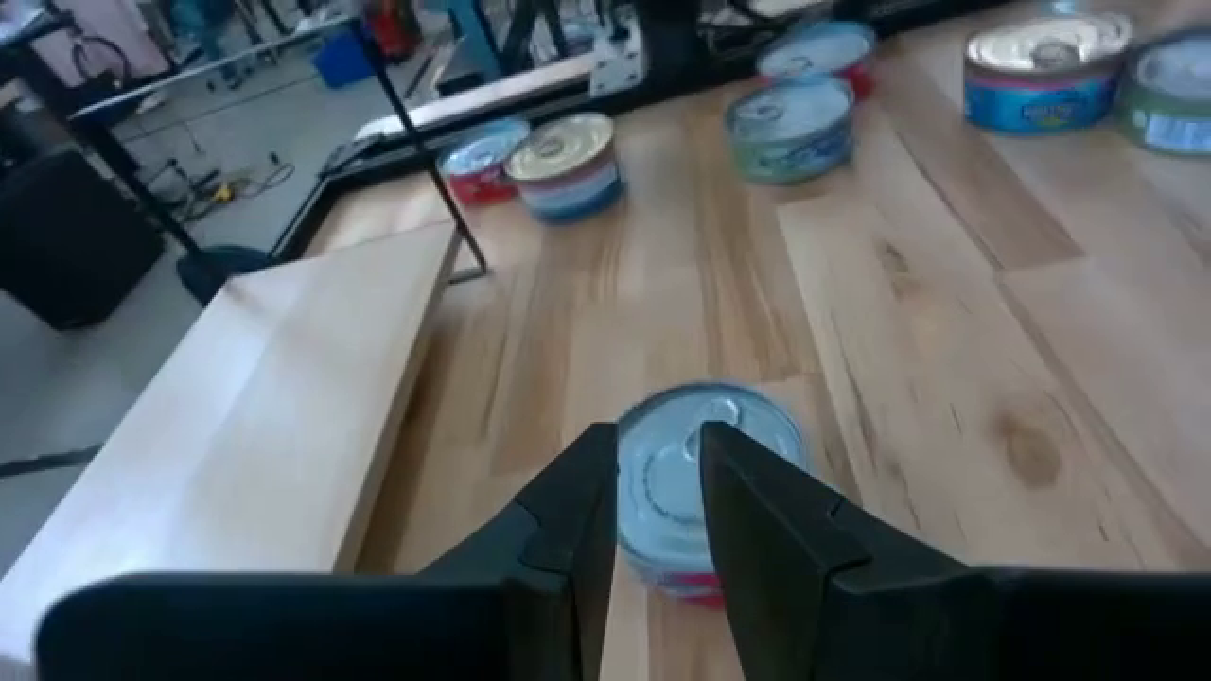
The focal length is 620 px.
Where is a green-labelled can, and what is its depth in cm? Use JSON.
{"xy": [1166, 84], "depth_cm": 31.3}
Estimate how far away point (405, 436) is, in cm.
34.9
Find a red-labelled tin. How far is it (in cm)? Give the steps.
Position in the image: (825, 48)
Opposite edges: (759, 57), (871, 62)
Apparent size = √((871 − 759)² + (62 − 57)²) = 112 px
True size ≈ 8.7 cm
Depth = focal length × true size ÷ apparent size = 620 × 8.7 ÷ 112 = 48.2 cm
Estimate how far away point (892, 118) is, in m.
0.423
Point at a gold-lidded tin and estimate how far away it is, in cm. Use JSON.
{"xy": [1041, 63], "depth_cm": 34.3}
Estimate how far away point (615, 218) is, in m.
0.442
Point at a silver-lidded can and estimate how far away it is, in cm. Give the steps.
Position in the image: (791, 120)
Opposite edges: (730, 144), (850, 118)
Apparent size = √((850 − 730)² + (144 − 118)²) = 123 px
True size ≈ 7.6 cm
Depth = focal length × true size ÷ apparent size = 620 × 7.6 ÷ 123 = 38.3 cm
